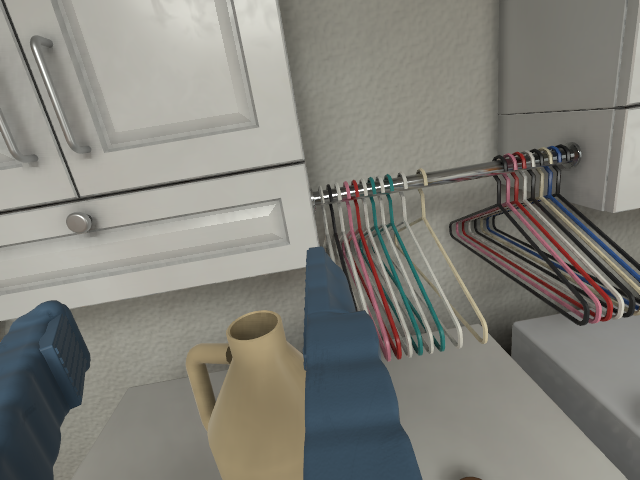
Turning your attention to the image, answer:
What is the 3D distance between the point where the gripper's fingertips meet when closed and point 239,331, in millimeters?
122

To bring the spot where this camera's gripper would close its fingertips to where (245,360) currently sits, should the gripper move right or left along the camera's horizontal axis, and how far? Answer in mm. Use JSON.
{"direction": "left", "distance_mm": 50}

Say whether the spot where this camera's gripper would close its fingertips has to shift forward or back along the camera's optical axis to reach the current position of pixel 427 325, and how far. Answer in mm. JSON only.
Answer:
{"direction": "forward", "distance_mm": 249}

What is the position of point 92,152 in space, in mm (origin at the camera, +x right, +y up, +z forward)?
(-290, 111, 438)

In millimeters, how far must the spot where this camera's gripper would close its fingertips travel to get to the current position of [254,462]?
153

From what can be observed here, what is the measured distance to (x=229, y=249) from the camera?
49.9cm

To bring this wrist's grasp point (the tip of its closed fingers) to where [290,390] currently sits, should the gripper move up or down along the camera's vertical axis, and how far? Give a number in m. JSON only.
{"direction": "down", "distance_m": 0.093}

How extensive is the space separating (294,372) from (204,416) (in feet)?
0.45

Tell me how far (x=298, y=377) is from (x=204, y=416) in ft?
0.45

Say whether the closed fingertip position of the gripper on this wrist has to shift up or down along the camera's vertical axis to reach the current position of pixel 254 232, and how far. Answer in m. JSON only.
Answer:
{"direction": "up", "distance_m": 0.032}

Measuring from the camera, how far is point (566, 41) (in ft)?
1.81

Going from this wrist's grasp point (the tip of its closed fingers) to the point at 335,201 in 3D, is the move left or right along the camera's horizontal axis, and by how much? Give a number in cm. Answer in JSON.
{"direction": "right", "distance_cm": 3.1}

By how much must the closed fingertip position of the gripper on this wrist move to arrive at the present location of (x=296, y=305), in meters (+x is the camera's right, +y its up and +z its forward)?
(-0.055, -0.146, 0.686)

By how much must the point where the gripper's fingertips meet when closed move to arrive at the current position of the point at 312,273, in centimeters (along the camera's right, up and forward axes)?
(0.2, 0.6, -3.9)

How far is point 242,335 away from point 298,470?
107 millimetres

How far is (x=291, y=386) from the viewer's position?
0.26 meters

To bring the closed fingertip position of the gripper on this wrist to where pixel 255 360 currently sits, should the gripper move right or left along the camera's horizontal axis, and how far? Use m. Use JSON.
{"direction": "left", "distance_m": 0.042}

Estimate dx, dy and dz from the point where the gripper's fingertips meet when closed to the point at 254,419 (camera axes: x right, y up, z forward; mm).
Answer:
(-42, -110, 58)

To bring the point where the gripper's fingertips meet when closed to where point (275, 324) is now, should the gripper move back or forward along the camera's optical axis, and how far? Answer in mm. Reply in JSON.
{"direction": "forward", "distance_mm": 93}

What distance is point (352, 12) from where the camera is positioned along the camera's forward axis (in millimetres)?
684
